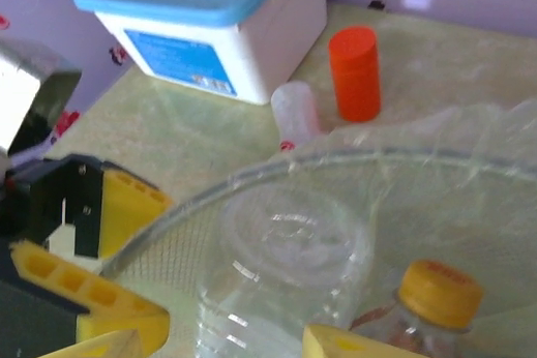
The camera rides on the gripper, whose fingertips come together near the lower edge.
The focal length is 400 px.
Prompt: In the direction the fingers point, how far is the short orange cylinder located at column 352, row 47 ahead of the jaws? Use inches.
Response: 15 in

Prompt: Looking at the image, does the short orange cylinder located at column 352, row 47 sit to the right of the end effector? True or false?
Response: true

